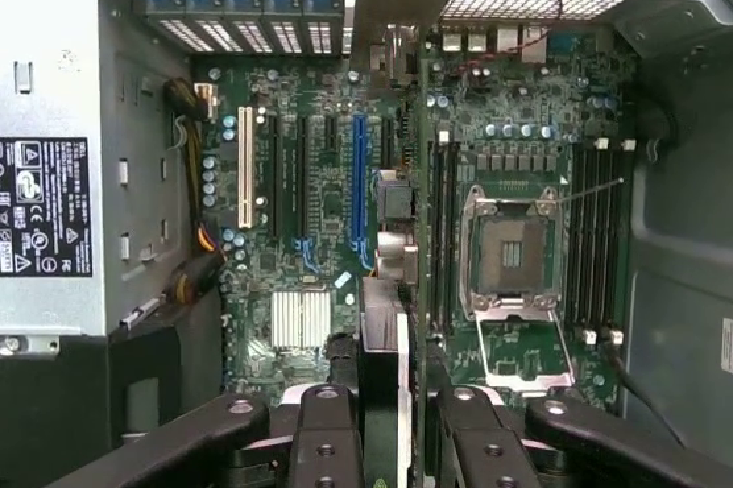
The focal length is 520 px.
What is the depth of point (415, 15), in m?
0.119
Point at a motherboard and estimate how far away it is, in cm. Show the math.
Pixel: (317, 156)
Endpoints: (205, 214), (627, 218)
Span in the image = √((627 - 205)² + (218 - 214)²) = 422 px
True span ≈ 31.8 cm
Depth = focal length · true span / span in the image = 520 · 31.8 / 422 = 39.2 cm
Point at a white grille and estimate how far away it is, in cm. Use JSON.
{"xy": [492, 1], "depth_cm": 31.0}
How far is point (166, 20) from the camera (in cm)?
28.1
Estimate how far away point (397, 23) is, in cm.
12.4
